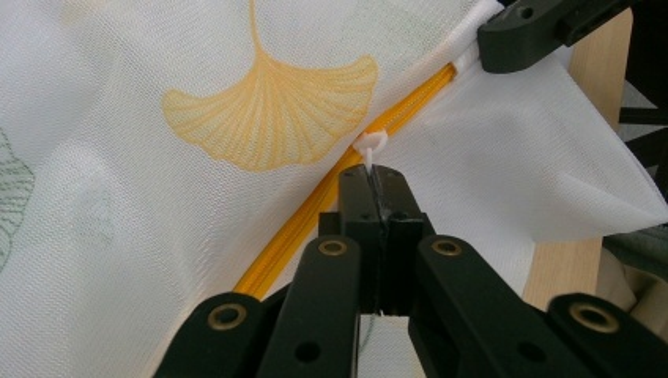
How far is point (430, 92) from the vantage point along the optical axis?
161 mm

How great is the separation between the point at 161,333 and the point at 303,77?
0.337 ft

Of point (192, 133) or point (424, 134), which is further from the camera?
point (424, 134)

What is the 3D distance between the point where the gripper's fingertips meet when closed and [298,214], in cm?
2.6

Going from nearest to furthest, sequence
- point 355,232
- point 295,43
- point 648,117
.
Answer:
point 355,232
point 295,43
point 648,117

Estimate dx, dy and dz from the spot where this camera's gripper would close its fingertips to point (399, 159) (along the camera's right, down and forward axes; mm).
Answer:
(21, -16, 49)

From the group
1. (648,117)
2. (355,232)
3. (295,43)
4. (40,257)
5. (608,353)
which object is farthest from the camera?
(648,117)

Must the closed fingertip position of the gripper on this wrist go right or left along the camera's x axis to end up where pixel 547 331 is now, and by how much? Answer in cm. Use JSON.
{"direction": "right", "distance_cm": 2.2}

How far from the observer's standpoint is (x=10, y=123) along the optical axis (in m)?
0.108

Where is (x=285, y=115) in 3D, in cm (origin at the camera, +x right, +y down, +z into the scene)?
(-1.7, -2.6, 12.2)

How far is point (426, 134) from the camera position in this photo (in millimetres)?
163

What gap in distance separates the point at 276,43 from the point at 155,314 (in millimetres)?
109

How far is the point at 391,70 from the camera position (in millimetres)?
143

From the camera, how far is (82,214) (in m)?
0.109

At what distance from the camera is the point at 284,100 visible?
0.126 metres

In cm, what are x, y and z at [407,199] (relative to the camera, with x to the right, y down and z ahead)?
(1.9, 0.3, 9.0)

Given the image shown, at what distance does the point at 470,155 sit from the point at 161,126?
0.446 ft

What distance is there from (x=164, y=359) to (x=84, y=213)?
0.083m

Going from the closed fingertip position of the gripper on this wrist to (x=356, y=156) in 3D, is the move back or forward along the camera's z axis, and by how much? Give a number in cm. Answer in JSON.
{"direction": "forward", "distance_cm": 2.3}

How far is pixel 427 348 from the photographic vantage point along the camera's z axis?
7.1cm

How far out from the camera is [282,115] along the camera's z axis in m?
0.122

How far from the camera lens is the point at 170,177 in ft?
0.392

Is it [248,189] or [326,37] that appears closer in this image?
[248,189]

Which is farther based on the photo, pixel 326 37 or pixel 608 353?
pixel 326 37

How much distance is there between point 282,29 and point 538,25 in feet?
0.350

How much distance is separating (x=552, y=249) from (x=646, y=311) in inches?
5.05

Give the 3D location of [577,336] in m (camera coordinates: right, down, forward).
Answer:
(0.038, 0.023, 0.053)
